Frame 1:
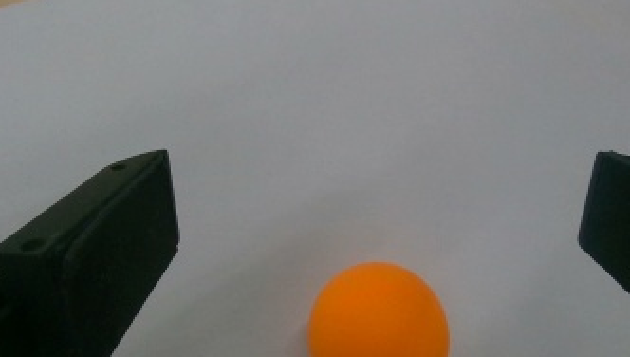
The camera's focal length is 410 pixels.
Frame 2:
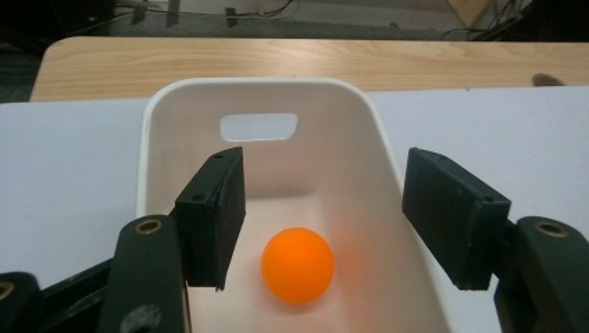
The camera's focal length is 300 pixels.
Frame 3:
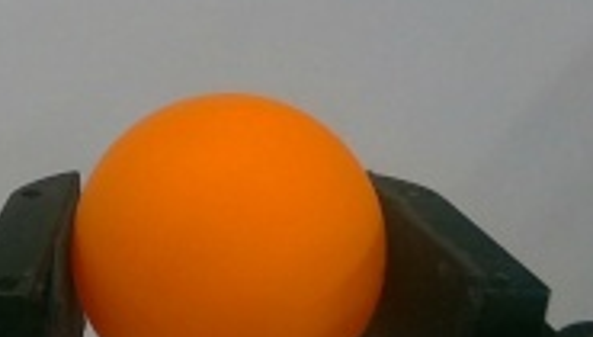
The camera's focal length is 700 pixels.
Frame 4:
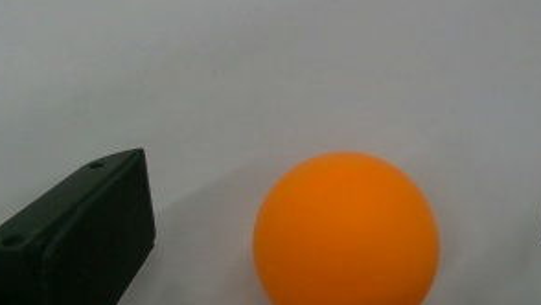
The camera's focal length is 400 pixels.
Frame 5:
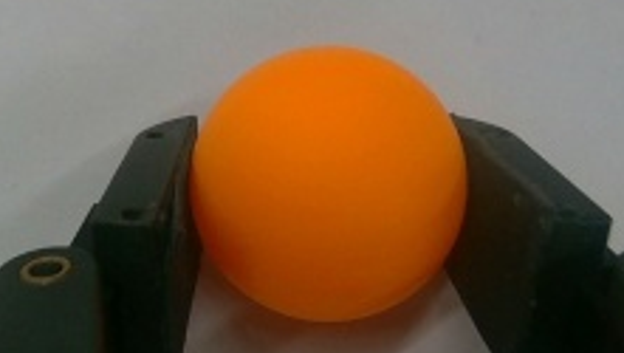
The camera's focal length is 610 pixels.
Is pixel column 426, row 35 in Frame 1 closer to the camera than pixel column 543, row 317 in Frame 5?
Nope.
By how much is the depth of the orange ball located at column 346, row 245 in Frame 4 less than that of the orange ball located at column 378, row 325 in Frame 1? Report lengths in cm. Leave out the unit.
3.3
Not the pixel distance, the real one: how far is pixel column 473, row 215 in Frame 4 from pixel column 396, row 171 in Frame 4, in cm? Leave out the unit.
4.8
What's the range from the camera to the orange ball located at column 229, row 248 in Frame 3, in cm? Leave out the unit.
8.1
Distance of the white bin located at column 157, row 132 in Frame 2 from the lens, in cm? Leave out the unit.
12.6
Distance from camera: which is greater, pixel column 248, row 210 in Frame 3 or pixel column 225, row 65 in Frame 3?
pixel column 225, row 65 in Frame 3
